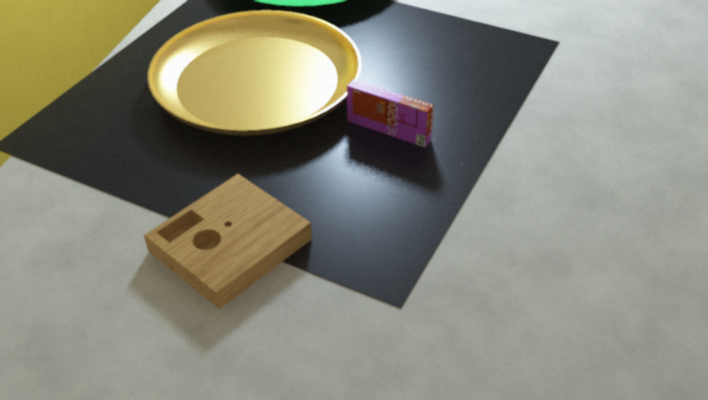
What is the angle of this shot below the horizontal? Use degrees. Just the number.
44
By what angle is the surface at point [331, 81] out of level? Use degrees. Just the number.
0
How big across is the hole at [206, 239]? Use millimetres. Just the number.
24
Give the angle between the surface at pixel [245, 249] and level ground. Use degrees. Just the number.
0
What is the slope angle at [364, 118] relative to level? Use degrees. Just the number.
90
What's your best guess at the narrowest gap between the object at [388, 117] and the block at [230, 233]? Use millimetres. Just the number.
143
